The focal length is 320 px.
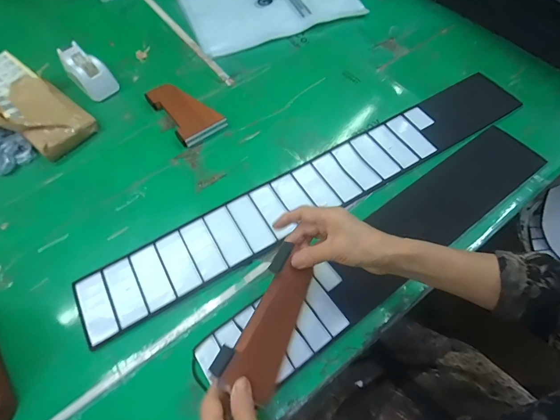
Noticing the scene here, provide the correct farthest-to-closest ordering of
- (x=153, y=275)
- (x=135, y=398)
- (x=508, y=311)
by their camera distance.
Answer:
(x=153, y=275) → (x=135, y=398) → (x=508, y=311)

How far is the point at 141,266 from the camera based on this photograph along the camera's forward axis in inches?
17.44

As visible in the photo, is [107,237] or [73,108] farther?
[73,108]

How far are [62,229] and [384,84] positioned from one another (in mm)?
584

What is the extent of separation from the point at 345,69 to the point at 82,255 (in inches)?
21.72

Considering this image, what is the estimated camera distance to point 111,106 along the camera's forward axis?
607mm

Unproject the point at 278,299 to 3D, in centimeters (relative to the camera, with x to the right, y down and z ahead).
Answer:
(-0.1, 9.4, 34.5)

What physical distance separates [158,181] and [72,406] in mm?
304

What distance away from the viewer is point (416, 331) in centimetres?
52.6

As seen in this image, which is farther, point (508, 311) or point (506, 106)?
point (506, 106)

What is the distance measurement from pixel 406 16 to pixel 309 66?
0.238 metres

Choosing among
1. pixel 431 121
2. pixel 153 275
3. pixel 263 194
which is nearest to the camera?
pixel 153 275

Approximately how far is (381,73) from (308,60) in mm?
143

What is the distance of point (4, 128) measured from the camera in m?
0.556

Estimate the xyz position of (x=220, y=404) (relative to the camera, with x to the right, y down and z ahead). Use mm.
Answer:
(-54, 177, 298)

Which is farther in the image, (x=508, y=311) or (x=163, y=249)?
(x=163, y=249)

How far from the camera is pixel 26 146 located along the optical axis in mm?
559

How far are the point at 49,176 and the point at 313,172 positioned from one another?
0.429m

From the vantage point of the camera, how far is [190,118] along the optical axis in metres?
0.554

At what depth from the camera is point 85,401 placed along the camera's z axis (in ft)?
1.218

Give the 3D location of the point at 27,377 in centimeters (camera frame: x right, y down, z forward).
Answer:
(-29.5, 19.6, 38.8)

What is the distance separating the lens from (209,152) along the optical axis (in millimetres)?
537

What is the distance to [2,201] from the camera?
20.47 inches
